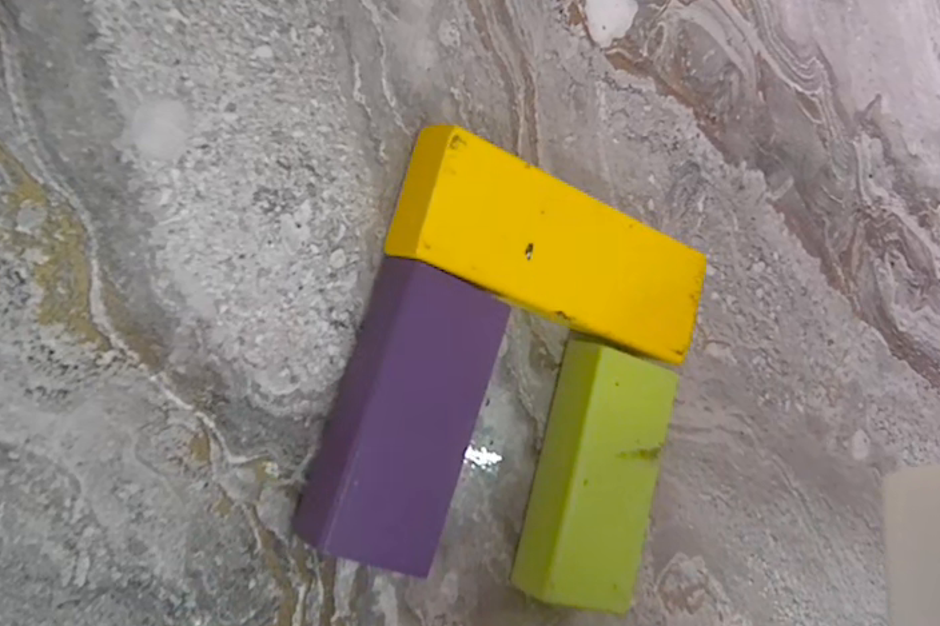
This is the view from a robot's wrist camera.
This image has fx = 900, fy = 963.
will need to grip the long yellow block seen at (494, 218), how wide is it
The estimated width of the long yellow block seen at (494, 218) is 1.2 in.
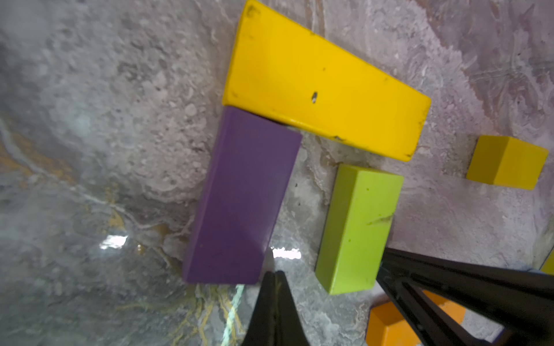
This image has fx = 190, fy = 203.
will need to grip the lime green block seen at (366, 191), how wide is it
The estimated width of the lime green block seen at (366, 191) is 1.3 in.
